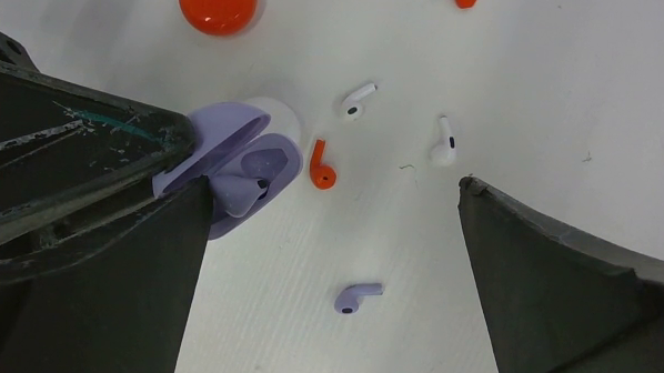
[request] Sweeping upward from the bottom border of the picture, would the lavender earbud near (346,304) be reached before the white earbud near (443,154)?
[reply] Yes.
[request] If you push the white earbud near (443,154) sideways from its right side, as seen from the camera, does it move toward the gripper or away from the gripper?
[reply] Toward the gripper.
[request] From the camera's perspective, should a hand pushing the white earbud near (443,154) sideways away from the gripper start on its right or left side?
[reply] Left.
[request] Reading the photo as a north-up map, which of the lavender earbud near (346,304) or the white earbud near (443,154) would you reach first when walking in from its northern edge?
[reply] The white earbud.
